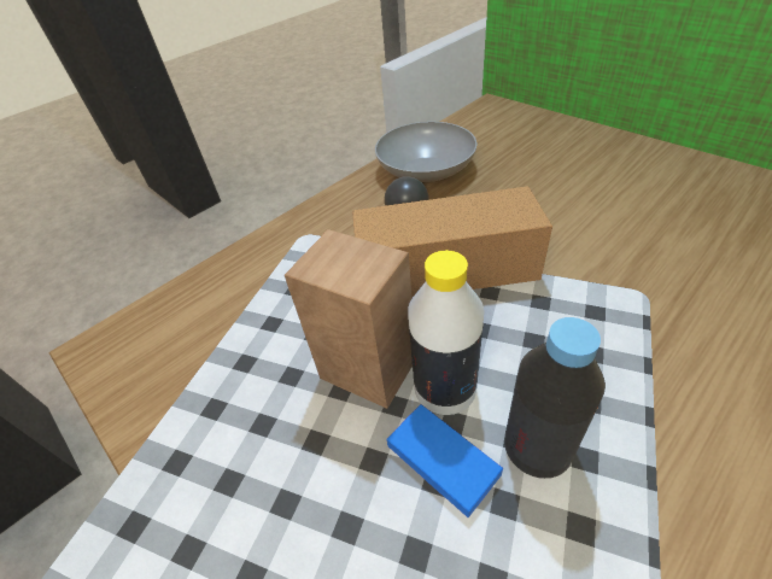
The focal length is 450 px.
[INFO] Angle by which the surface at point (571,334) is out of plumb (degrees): 90°
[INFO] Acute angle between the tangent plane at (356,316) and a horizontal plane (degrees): 90°
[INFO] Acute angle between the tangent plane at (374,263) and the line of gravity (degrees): 90°
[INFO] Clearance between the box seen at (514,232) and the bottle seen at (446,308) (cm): 9.2 centimeters
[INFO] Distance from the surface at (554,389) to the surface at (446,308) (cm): 9.0 centimeters
